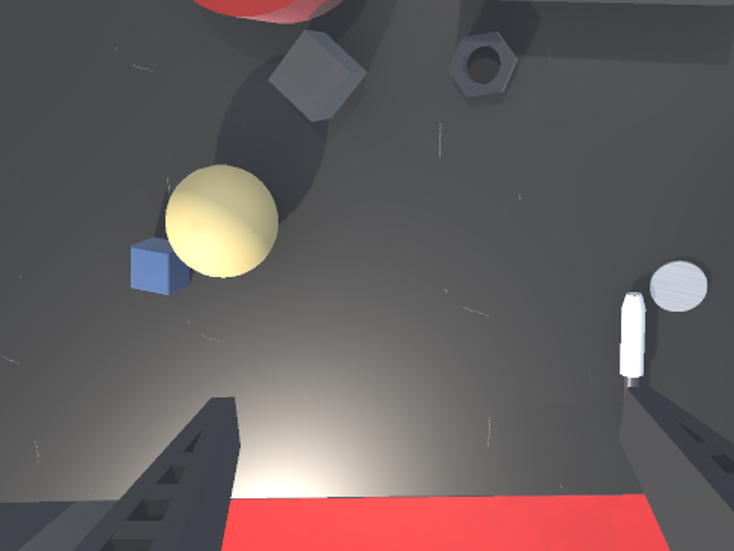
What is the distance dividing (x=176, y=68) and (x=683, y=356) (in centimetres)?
29.3

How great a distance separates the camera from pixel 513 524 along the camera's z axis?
1335 mm

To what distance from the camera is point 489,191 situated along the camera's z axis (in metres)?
0.35

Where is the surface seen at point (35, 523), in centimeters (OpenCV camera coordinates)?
(-62.5, 46.6, 131.4)

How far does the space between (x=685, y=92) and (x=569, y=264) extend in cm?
8.9

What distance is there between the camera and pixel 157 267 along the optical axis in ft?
1.28

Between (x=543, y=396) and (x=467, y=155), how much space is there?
0.13m

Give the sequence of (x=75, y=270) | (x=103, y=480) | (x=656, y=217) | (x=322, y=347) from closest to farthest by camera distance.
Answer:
1. (x=656, y=217)
2. (x=322, y=347)
3. (x=75, y=270)
4. (x=103, y=480)

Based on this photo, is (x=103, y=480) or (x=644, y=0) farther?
(x=103, y=480)

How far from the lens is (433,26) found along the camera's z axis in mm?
343

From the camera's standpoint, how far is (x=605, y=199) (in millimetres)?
342

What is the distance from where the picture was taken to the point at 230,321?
414 mm

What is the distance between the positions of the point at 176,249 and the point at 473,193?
14.8 centimetres

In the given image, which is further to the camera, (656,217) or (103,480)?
(103,480)

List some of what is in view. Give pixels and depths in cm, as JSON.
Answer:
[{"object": "ball", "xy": [221, 222], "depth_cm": 33.9}, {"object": "nut", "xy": [464, 56], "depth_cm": 33.0}, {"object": "plug", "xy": [632, 339], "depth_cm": 34.4}, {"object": "coin", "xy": [679, 286], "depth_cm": 34.1}, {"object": "block", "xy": [316, 76], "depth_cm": 33.4}, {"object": "cube", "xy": [157, 267], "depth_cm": 39.0}]

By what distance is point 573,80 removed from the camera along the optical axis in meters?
0.33

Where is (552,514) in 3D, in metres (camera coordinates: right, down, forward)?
(0.334, 0.430, 1.308)

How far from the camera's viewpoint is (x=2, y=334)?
0.47 meters
